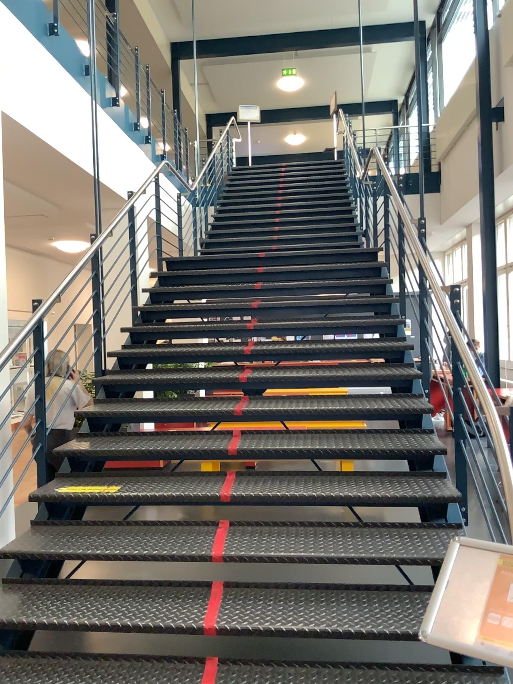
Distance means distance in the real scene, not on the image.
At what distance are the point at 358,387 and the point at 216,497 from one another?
119 cm

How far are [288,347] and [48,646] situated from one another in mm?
2409

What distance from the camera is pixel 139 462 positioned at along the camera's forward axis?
3238mm

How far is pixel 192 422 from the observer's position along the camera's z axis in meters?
3.48

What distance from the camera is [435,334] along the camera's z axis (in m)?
3.69

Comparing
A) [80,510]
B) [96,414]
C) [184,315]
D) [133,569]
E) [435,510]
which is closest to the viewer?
[133,569]

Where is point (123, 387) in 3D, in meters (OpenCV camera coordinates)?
(-0.89, 0.35, 3.79)

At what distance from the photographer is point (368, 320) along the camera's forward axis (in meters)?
4.41

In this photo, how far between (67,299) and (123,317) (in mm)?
908

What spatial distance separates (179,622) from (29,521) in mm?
1135

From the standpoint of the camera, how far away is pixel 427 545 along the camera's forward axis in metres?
2.54

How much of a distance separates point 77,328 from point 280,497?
1706 mm

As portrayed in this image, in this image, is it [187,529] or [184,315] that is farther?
[184,315]

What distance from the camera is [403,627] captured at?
212 centimetres

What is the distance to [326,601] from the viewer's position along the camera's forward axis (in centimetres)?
238

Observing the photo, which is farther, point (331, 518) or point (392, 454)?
point (392, 454)

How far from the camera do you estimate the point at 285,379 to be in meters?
3.73

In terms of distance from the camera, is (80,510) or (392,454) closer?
(80,510)

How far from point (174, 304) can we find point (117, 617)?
2789mm

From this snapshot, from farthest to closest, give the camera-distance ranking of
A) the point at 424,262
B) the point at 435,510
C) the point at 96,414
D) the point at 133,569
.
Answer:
the point at 96,414 → the point at 424,262 → the point at 435,510 → the point at 133,569

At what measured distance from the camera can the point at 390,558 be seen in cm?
248

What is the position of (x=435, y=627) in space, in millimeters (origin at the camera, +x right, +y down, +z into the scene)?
(418, 681, 1316)

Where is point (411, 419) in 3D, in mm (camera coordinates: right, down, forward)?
(915, 498, 3326)
